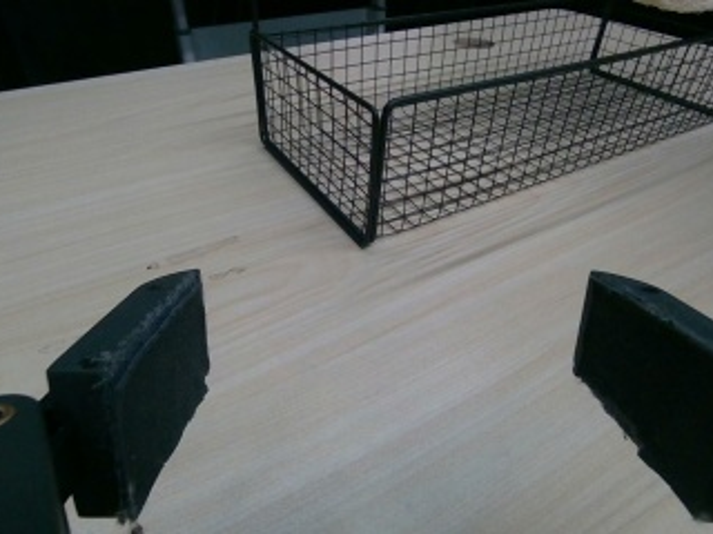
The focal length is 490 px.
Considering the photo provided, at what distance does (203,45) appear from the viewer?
140.2cm

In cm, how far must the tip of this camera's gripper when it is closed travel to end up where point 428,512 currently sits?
9.2

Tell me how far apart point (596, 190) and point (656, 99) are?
0.597ft

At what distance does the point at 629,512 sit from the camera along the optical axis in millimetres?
164

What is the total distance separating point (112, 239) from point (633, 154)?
0.364 meters

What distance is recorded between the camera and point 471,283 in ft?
0.821

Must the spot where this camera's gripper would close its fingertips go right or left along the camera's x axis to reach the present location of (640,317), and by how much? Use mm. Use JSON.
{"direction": "right", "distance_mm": 40}

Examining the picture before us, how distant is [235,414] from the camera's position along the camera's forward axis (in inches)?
7.46

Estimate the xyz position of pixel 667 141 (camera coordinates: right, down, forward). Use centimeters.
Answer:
(24.4, -9.9, 38.1)

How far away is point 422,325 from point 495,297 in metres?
0.044

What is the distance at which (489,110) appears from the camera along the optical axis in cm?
41.4

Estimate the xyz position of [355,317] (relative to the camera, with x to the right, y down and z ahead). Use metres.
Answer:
(-0.001, 0.024, 0.231)

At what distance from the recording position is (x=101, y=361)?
0.211 ft

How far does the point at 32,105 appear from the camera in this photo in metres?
0.408

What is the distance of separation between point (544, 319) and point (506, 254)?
0.049m

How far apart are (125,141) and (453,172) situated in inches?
9.60

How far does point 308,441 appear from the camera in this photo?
182mm

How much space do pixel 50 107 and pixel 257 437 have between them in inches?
14.76

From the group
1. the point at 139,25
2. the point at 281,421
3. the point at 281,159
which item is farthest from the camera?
the point at 139,25

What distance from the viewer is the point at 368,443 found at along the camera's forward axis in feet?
0.596

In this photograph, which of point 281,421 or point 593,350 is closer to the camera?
point 593,350

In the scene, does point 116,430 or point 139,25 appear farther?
point 139,25

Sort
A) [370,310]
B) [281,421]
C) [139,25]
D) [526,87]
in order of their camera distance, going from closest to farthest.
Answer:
[281,421] → [370,310] → [526,87] → [139,25]

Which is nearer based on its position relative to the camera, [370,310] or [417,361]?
[417,361]

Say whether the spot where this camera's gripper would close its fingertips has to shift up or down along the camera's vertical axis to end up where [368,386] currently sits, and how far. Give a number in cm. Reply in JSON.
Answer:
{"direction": "down", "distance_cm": 4.2}

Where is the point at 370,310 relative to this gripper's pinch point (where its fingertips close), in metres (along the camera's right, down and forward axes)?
(-0.001, 0.013, 0.121)

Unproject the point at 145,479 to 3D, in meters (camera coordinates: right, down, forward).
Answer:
(-0.032, 0.032, 0.073)
